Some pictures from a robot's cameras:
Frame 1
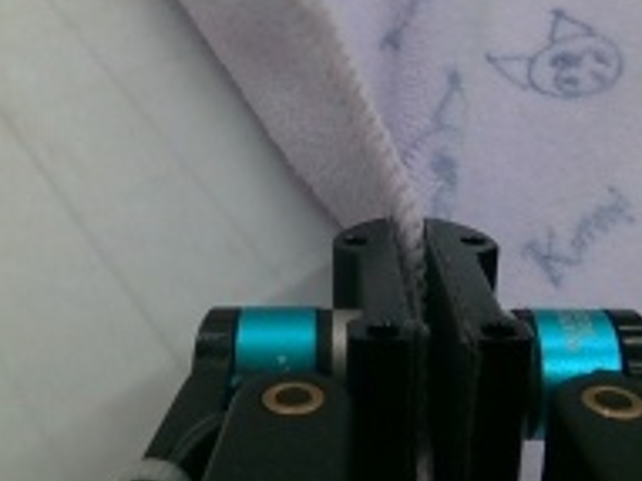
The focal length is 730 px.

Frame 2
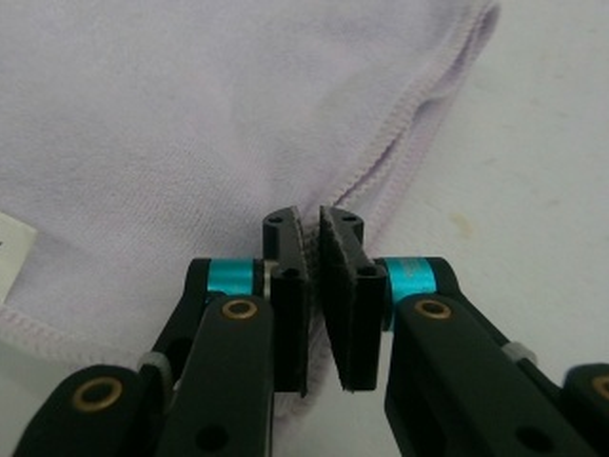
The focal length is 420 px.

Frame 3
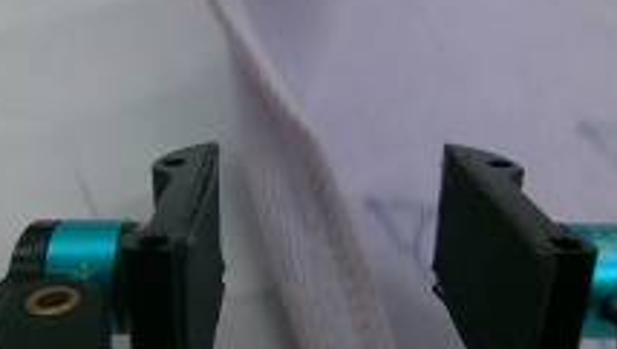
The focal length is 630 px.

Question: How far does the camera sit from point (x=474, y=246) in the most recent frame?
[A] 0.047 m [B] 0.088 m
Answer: B

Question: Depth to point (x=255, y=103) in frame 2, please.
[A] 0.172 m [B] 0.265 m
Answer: A

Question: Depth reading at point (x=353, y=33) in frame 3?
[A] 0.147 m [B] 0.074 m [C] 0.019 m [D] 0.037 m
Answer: A

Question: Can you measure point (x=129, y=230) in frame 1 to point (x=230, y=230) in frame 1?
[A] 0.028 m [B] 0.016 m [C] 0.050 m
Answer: B

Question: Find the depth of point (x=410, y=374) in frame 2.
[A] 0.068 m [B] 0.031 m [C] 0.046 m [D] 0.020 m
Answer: A

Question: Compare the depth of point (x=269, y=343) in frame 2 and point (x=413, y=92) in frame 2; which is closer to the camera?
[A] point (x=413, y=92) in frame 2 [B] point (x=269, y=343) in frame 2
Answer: B

